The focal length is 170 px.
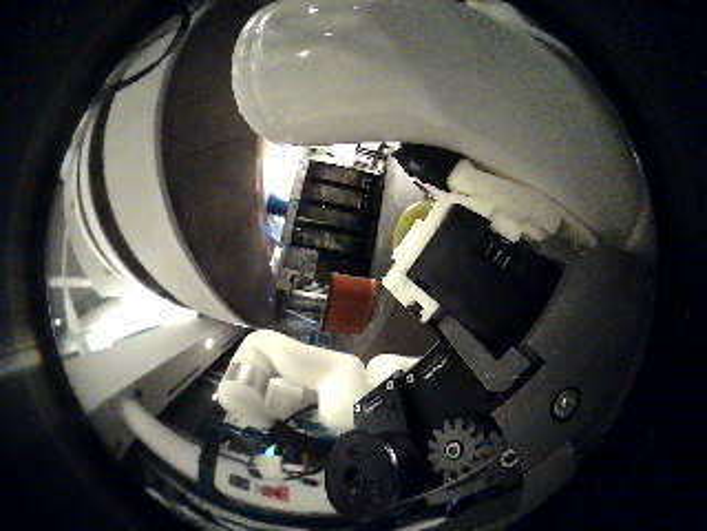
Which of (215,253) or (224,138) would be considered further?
(215,253)

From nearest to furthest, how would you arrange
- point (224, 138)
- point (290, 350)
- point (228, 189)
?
point (290, 350)
point (224, 138)
point (228, 189)

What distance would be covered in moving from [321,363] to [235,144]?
2.293m

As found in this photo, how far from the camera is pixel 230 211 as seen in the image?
185.2 cm

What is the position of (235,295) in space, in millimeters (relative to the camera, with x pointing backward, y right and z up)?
(-2372, -1886, -557)

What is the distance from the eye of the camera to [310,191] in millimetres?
3299

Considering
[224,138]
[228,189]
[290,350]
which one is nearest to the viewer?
[290,350]

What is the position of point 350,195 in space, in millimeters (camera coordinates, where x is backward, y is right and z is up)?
(-3467, -28, 1395)

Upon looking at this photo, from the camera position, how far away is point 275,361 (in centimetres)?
26.5

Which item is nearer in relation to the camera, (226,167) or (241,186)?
(226,167)

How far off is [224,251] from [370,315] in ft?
8.502

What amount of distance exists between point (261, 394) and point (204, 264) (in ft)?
6.597

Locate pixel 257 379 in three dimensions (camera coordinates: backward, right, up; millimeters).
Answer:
(-232, -165, -208)

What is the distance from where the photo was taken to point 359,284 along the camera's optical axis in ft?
9.393

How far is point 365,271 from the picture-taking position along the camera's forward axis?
3.717 metres

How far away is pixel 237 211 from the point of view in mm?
2026

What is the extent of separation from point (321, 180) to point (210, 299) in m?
2.959

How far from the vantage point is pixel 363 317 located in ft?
9.941

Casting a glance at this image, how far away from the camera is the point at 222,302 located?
1.982 meters

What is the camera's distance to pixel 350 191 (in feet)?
11.288

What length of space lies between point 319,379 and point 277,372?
9.0cm

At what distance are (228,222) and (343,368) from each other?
2369 millimetres
